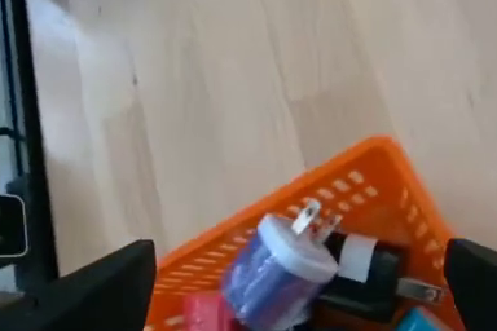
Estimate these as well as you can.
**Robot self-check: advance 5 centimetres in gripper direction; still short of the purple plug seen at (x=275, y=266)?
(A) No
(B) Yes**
A

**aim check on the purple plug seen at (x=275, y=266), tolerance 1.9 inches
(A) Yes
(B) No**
A

